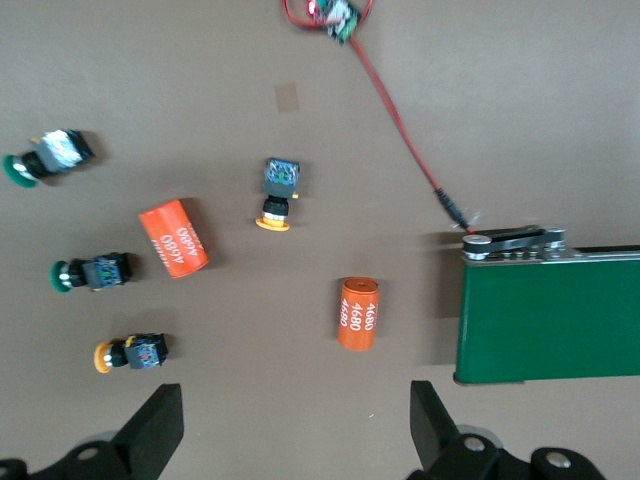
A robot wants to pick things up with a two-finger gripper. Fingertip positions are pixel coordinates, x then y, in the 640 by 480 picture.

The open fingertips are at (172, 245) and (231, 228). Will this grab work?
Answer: No

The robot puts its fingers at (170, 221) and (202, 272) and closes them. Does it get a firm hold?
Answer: No

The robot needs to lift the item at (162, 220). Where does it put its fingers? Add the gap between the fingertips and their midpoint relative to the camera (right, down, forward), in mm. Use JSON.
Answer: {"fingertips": [[147, 241], [211, 225]], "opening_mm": 80, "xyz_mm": [-168, -13, 453]}

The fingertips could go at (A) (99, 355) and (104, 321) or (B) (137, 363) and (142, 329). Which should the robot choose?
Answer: B

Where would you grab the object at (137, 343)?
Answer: [[131, 321], [155, 372]]

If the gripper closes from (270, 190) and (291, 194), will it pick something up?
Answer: No

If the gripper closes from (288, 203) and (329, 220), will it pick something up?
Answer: No

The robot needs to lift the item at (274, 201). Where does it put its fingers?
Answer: [[255, 186], [305, 197]]

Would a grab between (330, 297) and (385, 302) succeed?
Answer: Yes

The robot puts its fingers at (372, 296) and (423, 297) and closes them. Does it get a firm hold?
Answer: No

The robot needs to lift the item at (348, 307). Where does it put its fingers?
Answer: [[331, 309], [382, 311]]

